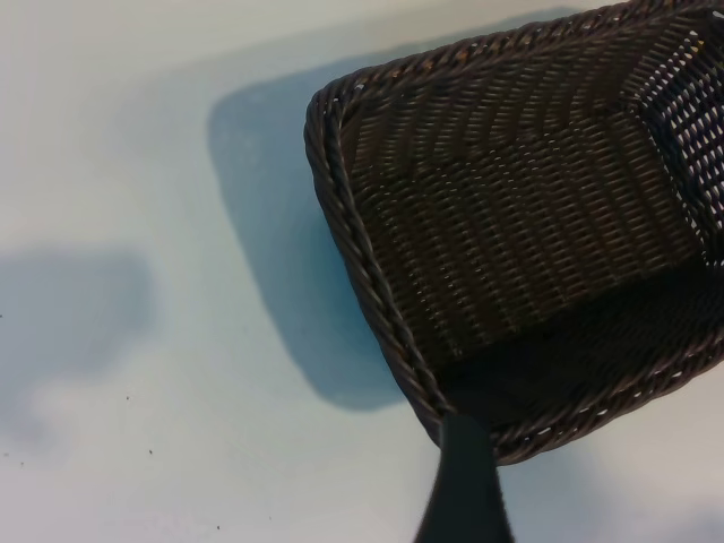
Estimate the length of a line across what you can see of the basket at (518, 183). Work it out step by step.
True span ≈ 21.4 cm
Edge pixels: (504, 33), (599, 427)
Span in the image = sqrt((599 - 504)^2 + (427 - 33)^2) = 405 px
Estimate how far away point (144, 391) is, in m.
0.315
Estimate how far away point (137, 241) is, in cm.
33.3
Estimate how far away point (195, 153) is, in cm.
35.6
